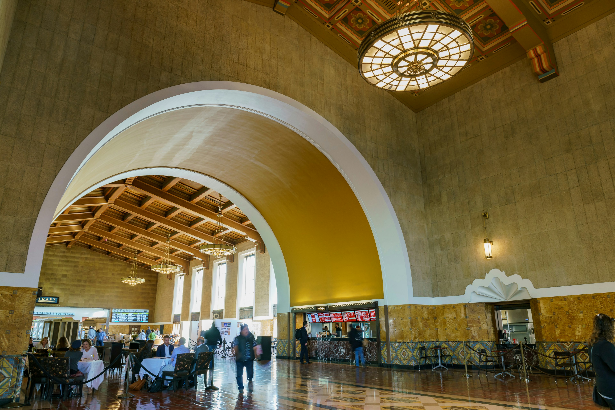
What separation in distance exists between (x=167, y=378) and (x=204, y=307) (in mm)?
19889

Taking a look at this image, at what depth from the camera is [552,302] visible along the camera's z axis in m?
8.59

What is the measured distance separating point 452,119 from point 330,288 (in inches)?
245

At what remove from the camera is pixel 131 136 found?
8250 millimetres

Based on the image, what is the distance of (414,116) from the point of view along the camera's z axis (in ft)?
40.8

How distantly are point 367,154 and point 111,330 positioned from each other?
26779 millimetres

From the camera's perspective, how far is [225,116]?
938 cm

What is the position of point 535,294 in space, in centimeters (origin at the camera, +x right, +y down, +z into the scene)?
(513, 202, 888)

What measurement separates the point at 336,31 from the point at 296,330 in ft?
29.6

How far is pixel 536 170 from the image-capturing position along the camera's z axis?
9.22m

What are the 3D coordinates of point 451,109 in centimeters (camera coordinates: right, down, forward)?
(417, -279, 1145)

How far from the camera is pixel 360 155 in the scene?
400 inches

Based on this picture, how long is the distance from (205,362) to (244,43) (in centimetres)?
656

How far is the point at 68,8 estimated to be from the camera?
21.5 feet

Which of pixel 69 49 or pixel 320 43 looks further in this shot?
pixel 320 43

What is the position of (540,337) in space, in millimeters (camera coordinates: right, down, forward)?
(5168, 2953, 8758)

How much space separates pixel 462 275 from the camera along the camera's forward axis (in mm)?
10312

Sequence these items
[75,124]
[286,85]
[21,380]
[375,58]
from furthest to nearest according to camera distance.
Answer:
[286,85], [375,58], [75,124], [21,380]

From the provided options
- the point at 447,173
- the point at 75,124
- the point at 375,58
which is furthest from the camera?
the point at 447,173

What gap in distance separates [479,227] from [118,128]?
340 inches

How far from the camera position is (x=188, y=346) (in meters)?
23.8

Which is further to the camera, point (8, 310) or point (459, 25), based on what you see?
point (459, 25)
